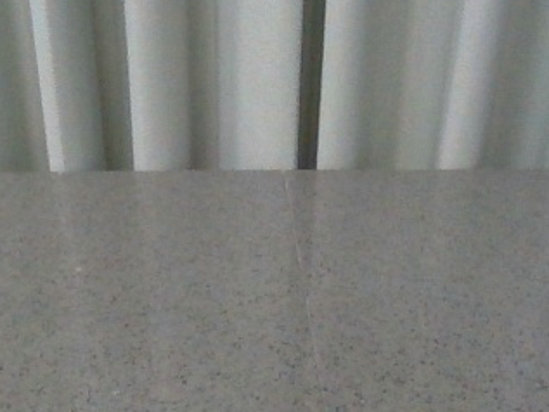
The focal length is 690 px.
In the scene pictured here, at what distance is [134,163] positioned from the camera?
0.705 m

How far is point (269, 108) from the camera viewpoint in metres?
0.685

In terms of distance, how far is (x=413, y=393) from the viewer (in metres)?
0.371

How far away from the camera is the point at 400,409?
0.358 metres

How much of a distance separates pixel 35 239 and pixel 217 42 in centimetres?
27.5

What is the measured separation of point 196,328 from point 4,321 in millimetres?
122

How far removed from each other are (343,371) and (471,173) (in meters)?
0.358

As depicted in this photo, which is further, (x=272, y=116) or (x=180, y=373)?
(x=272, y=116)

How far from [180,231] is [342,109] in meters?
0.227

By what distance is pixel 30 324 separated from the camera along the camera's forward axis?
412mm

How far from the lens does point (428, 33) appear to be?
2.259 ft

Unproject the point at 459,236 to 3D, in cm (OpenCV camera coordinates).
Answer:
(14.4, 2.5, 55.9)

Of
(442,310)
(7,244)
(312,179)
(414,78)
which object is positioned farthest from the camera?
(414,78)

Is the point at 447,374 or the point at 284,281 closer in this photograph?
the point at 447,374

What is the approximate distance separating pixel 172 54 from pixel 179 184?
123 millimetres

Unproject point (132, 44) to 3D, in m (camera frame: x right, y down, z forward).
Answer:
(-0.132, -0.149, 0.648)

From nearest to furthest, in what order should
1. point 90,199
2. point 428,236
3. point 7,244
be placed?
point 7,244 → point 428,236 → point 90,199

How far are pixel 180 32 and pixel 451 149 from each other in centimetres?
29.0

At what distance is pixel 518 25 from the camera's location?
688mm

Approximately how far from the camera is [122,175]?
2.159 feet

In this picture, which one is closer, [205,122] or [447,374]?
[447,374]

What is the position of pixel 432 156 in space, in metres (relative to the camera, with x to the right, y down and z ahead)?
(0.160, -0.049, 0.736)

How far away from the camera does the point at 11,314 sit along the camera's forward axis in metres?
0.423
